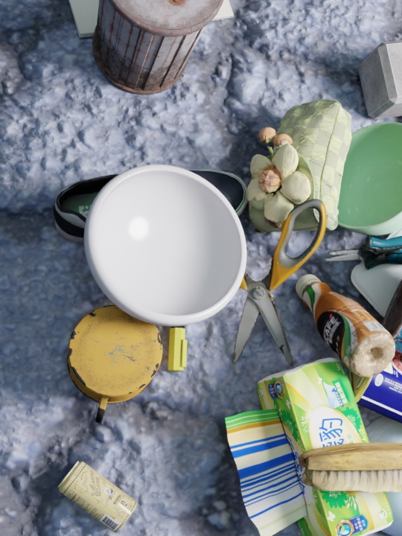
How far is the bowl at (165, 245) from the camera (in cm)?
73.7
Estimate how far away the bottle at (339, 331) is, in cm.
79.5
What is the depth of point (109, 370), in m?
0.695
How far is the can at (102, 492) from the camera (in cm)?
73.4
